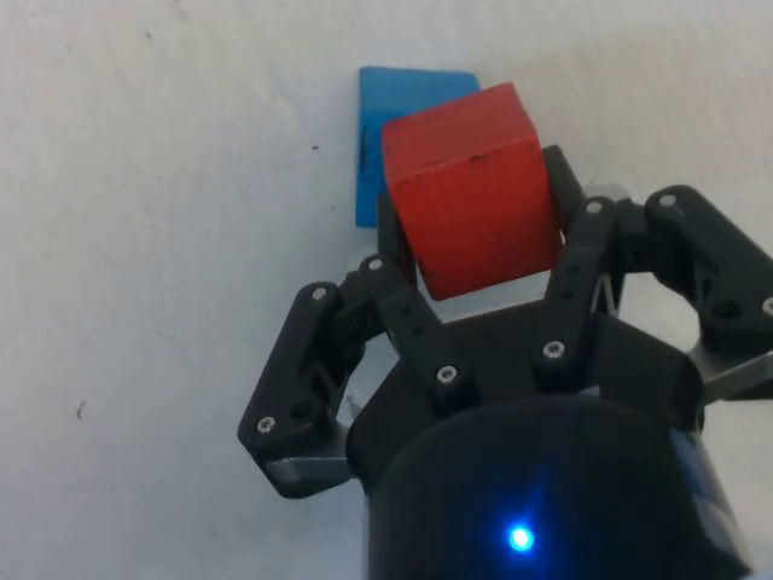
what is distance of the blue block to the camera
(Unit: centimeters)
about 28.1 cm

